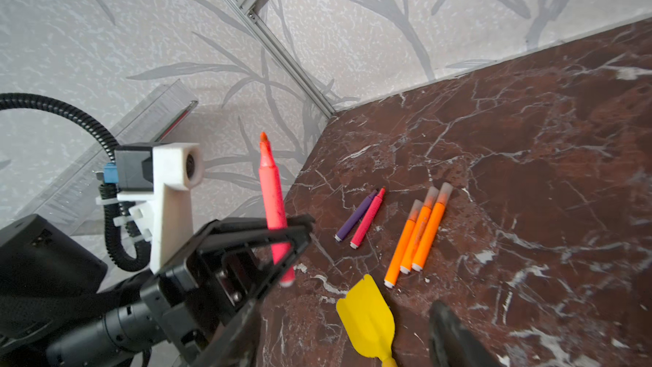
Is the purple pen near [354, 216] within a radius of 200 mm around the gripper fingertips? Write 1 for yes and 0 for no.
0

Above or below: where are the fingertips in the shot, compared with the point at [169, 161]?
below

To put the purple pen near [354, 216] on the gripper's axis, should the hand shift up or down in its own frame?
down

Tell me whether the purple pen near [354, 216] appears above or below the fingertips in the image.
above

